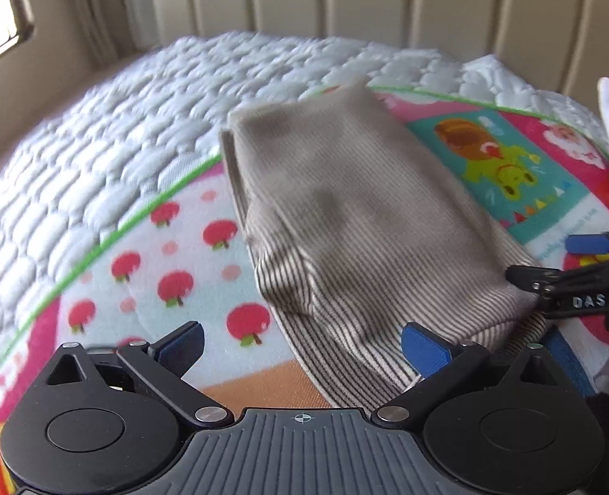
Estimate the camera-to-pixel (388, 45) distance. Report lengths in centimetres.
Around 54.4 cm
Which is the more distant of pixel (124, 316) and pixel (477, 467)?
Pixel (124, 316)
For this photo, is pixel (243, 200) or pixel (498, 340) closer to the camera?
Pixel (498, 340)
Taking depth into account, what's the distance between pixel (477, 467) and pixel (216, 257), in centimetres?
Around 22.1 cm
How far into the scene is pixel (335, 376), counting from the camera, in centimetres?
Around 16.8 cm
